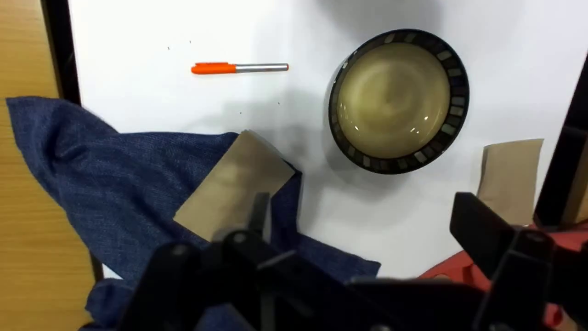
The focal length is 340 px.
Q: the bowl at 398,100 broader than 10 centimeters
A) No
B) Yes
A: B) Yes
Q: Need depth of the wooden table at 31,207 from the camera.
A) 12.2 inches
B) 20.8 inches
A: B) 20.8 inches
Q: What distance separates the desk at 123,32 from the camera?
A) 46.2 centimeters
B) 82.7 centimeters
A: A) 46.2 centimeters
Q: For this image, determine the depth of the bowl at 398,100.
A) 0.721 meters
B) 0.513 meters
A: B) 0.513 meters
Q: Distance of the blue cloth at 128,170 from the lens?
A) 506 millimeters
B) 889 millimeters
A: A) 506 millimeters
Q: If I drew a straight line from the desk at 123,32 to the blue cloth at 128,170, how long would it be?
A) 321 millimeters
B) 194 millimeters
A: B) 194 millimeters
